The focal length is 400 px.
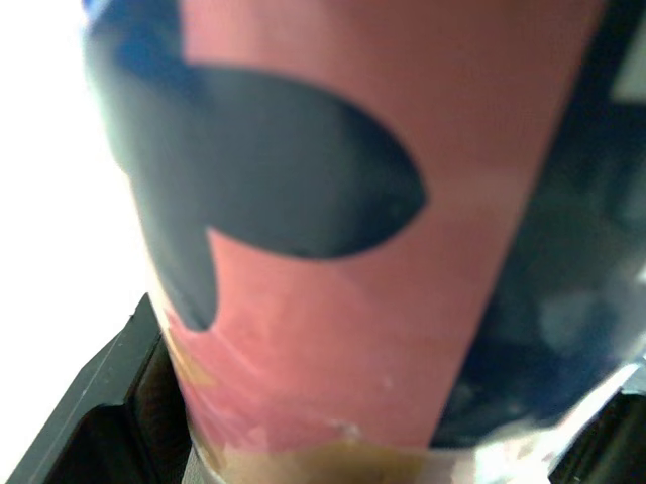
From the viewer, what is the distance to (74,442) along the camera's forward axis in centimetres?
5.5

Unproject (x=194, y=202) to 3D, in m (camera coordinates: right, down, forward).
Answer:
(-0.016, -0.005, 0.049)

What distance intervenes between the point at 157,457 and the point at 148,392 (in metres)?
0.013

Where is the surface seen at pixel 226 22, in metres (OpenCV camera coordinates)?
(-0.009, -0.021, 0.038)

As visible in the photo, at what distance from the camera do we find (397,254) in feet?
0.147

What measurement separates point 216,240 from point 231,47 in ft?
0.073

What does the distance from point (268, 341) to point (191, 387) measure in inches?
0.80

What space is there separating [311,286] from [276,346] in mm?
11

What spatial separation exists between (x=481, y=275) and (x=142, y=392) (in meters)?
0.052

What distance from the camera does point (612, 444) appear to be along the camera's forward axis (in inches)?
2.45

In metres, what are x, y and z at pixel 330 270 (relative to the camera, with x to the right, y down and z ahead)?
(0.001, 0.003, 0.047)

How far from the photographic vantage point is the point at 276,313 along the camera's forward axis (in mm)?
51

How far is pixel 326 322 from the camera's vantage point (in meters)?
0.049

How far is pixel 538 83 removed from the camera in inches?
1.46

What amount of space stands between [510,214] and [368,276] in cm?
1.7

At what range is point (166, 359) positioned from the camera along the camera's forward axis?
6.6 centimetres

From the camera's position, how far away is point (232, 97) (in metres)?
0.040

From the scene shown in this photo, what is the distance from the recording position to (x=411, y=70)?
0.037 meters
